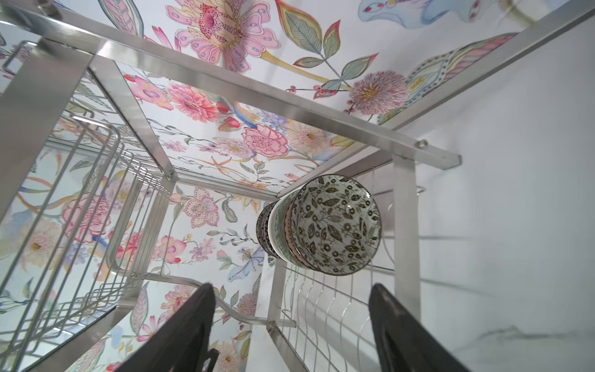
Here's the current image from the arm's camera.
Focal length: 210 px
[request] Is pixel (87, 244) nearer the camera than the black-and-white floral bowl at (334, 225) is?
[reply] Nope
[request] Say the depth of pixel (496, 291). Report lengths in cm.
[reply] Approx. 16.8cm
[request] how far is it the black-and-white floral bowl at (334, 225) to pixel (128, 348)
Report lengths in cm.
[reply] Approx. 90.4cm
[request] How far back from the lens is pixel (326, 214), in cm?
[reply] Approx. 30.4cm
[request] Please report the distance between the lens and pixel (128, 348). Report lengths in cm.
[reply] Approx. 72.6cm
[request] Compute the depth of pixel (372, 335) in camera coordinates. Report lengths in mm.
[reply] Approx. 272mm
